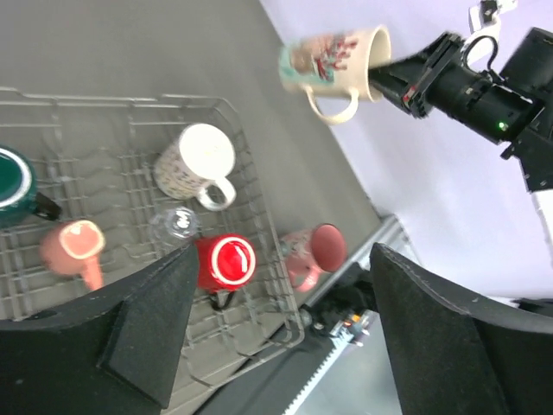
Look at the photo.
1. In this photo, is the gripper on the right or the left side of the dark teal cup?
Right.
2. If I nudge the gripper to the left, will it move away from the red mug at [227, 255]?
No.
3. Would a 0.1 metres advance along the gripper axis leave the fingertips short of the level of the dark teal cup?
Yes.
